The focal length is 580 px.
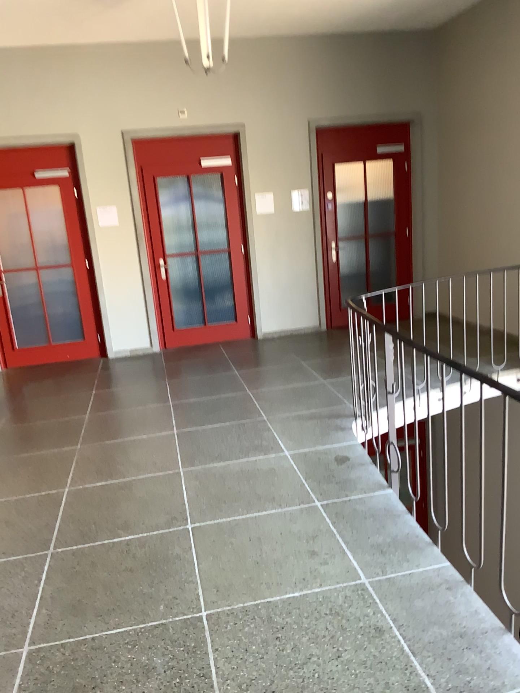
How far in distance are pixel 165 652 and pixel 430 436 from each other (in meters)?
1.42

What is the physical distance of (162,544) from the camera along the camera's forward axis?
2818 mm

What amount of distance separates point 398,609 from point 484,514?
0.50 metres

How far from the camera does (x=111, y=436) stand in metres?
4.29

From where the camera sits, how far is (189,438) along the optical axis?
163 inches

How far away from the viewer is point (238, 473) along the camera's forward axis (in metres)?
3.53

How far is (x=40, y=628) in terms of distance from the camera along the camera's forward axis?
230 cm

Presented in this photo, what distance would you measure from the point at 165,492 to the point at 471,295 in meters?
3.05

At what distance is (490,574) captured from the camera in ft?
7.25

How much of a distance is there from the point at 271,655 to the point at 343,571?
1.84 ft

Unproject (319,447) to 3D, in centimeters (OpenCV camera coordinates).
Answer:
(41, 72, 384)

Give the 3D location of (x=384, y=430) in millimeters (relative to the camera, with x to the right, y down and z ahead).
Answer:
(691, 503, 3160)

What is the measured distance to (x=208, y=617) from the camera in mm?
2279

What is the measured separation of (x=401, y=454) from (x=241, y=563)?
101 cm

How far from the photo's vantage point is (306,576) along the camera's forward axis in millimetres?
2488

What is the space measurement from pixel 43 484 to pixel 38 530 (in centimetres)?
57

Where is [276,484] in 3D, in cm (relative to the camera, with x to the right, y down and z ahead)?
(10, 85, 336)

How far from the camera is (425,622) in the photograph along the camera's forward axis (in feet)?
7.11
